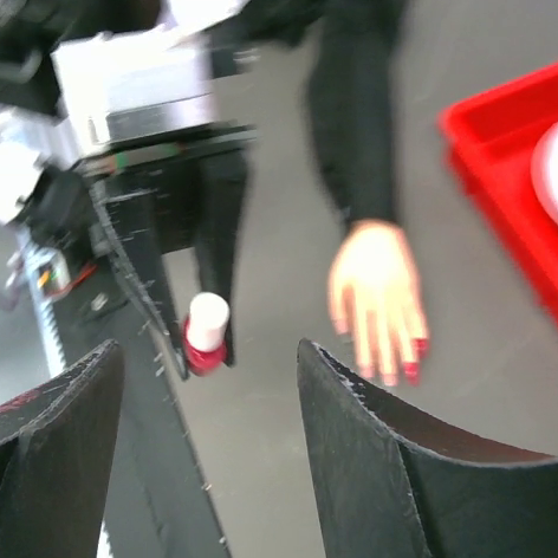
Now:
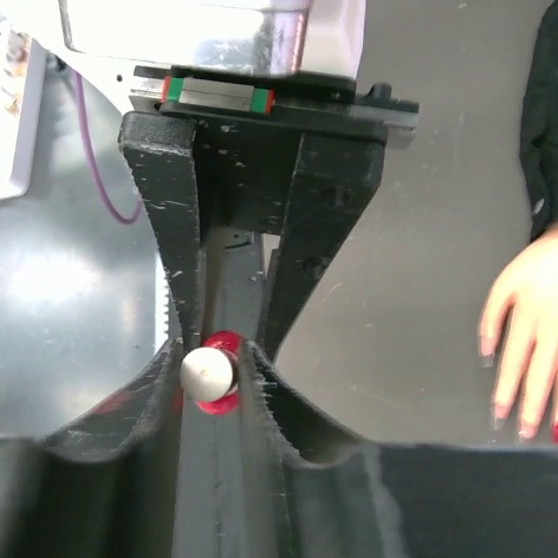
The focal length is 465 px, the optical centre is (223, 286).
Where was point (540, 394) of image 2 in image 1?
[389, 348]
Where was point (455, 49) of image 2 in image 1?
[251, 117]
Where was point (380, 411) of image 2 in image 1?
[280, 408]
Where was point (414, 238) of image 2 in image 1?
[264, 261]
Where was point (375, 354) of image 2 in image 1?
[262, 362]
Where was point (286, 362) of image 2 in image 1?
[190, 394]
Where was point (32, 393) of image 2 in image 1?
out of view
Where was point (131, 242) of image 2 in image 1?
[14, 332]
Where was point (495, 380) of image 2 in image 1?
[357, 349]
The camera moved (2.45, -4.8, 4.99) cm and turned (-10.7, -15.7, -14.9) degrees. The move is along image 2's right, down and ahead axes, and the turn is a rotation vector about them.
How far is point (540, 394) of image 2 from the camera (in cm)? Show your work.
In image 1: (389, 348)
Lens distortion: too large to triangulate
Depth by eye: about 36.5 cm
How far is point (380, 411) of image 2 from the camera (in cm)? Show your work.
In image 1: (280, 408)
Lens distortion: small
Corrected for the turn = (280, 408) rotated by (10.7, 15.7, 14.9) degrees = (388, 351)
Disparity in y = 351 - 411 = -60 px
Pixels from centre = 351 - 286 = 65 px
Depth = (focal length * move down - pixels from centre * move ahead) / disparity = (465 * (-4.8) - 65 * 4.99) / (-60) = (-2232 - 324.35) / (-60) = -2556.35 / (-60) = 42.6 cm
